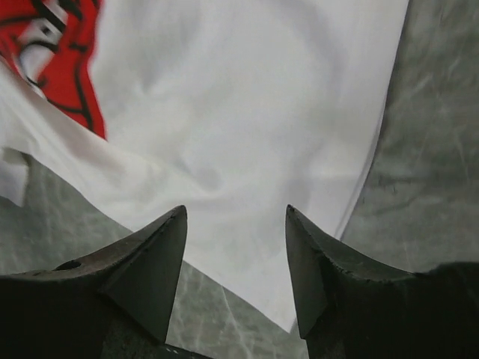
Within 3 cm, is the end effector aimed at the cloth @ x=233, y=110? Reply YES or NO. YES.
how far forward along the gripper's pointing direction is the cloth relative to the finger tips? About 10.6 cm.
